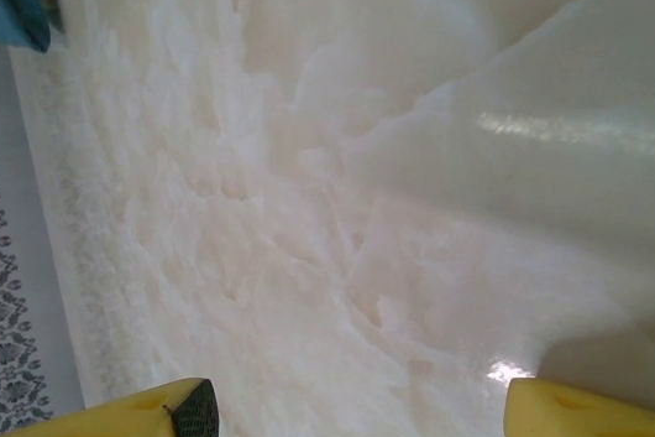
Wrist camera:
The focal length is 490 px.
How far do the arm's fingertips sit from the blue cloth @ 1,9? 32.4 centimeters
